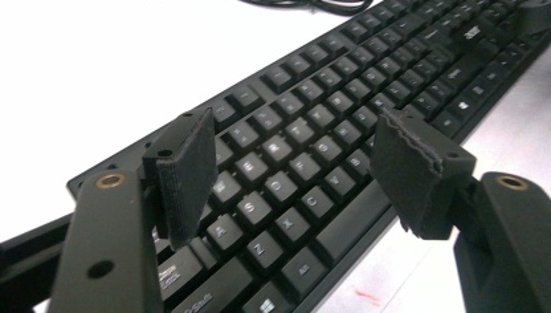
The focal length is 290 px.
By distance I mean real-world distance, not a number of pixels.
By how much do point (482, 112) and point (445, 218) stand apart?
0.170 m

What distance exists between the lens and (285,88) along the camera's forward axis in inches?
7.58

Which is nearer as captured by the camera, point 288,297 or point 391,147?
point 391,147

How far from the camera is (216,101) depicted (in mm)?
180

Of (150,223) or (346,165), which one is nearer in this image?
(150,223)

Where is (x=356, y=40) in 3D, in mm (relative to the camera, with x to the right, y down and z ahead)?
(64, -91, 223)

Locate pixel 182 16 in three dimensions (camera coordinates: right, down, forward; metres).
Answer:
(-0.080, -0.119, 0.242)

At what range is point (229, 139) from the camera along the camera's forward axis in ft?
0.552

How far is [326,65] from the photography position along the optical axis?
0.204 m

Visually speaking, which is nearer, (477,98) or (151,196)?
(151,196)

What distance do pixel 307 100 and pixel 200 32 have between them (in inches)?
4.58

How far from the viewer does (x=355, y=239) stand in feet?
0.489

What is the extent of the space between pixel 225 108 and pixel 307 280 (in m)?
0.107

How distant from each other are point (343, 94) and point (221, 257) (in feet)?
0.414

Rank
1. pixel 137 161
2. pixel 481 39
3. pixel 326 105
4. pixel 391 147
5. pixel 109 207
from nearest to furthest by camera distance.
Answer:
pixel 109 207
pixel 391 147
pixel 137 161
pixel 326 105
pixel 481 39

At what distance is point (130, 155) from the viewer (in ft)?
0.513

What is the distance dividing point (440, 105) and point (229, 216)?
0.165 metres

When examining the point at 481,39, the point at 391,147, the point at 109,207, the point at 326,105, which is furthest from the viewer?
the point at 481,39

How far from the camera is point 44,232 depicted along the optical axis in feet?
0.216

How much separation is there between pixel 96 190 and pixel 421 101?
20.1cm

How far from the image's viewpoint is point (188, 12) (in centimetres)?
24.6

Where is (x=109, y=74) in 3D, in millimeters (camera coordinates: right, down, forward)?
(-118, -58, 201)

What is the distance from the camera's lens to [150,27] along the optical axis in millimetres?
231
